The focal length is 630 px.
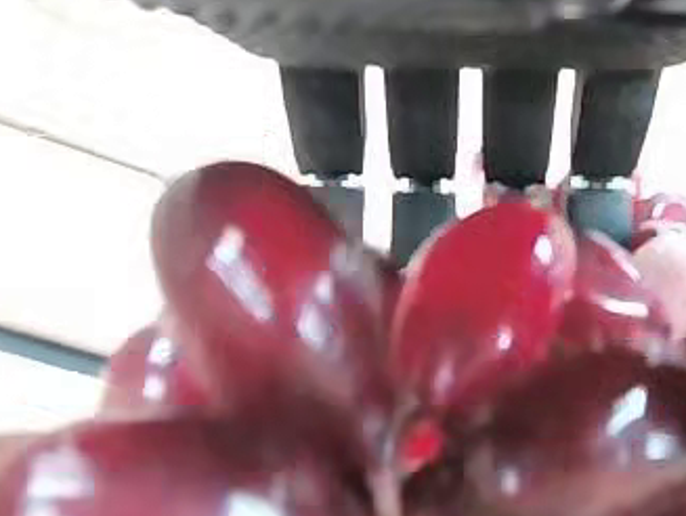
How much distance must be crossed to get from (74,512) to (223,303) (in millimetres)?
21

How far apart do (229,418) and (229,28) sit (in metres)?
0.043

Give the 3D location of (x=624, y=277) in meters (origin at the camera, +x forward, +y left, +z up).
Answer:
(0.085, -0.040, -0.003)

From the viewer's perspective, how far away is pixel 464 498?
0.065 meters

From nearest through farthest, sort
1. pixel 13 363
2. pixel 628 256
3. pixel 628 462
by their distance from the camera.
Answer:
pixel 628 462, pixel 628 256, pixel 13 363

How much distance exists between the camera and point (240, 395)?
2.63 inches

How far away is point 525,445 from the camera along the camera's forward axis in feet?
0.208

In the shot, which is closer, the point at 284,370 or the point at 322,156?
the point at 284,370

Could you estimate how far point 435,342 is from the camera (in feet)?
0.234

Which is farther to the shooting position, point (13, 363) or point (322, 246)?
point (13, 363)

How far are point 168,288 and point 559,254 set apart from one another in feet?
0.143

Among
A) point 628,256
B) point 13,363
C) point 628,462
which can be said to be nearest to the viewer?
point 628,462

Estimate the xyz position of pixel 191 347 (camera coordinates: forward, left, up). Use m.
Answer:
(0.068, 0.015, -0.009)

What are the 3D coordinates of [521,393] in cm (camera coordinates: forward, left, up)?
(6.8, -2.0, -1.5)

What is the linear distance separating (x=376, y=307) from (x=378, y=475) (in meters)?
0.018

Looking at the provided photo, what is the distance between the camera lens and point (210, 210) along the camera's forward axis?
67 millimetres

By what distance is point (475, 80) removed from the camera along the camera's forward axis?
0.138 m

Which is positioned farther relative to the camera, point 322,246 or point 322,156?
point 322,156

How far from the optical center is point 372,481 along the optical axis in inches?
2.67

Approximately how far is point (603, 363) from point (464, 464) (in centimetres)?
1.9

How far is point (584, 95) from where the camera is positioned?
0.101m

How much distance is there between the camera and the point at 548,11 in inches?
2.38

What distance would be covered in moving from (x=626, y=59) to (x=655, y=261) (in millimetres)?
34
